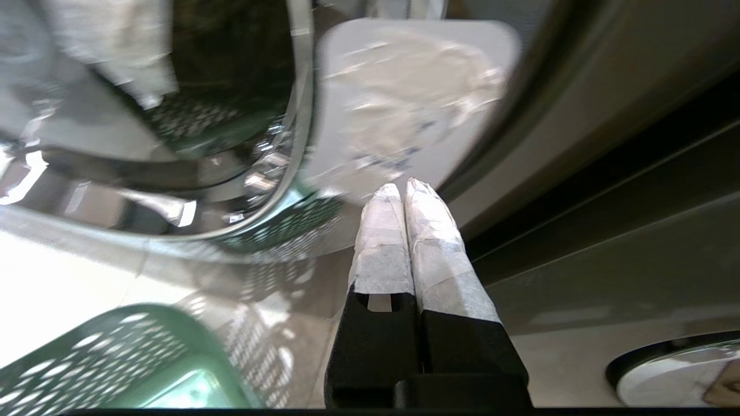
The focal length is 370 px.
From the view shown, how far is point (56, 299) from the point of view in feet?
1.92

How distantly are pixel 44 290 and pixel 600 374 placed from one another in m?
0.77

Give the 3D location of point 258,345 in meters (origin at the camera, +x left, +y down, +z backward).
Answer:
(0.193, 0.236, -0.636)

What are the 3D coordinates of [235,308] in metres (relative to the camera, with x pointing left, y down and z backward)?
(0.238, 0.175, -0.650)

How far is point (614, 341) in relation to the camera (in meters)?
0.27

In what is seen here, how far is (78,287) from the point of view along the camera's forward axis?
23.63 inches

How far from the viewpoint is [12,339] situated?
552 millimetres

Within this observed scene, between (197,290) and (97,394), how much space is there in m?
0.20

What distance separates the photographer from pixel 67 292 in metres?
0.59

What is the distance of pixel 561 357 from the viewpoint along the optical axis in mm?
318

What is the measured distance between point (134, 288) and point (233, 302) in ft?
0.53

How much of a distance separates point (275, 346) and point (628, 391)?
0.52 m

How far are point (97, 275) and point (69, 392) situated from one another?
0.25 meters

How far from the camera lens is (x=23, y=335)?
55.7 centimetres

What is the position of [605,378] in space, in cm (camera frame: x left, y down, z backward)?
(-19.9, 14.5, -31.1)

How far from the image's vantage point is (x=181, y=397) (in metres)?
0.56

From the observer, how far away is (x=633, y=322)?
245mm
